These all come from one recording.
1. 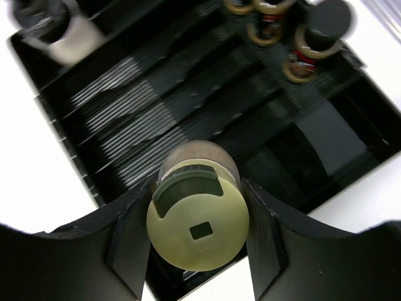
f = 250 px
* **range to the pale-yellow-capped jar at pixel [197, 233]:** 4.2 inches
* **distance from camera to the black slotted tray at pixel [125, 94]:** 13.2 inches
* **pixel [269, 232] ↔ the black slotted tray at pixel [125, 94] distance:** 11.7 inches
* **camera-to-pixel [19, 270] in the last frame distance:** 1.7 inches
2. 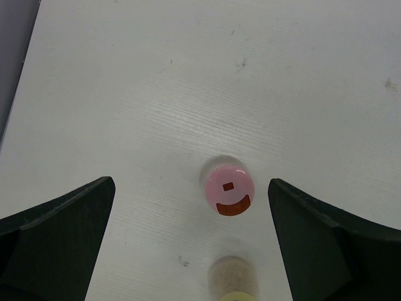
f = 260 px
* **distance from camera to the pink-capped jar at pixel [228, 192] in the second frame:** 9.4 inches
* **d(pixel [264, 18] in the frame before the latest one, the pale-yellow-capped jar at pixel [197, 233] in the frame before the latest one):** 9.9 inches
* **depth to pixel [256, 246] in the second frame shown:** 13.5 inches
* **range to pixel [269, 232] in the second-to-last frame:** 3.3 inches
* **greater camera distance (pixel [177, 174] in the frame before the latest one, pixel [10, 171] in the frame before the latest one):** pixel [10, 171] in the frame before the latest one
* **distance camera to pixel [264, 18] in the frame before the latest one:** 10.5 inches
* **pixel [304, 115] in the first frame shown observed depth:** 12.1 inches
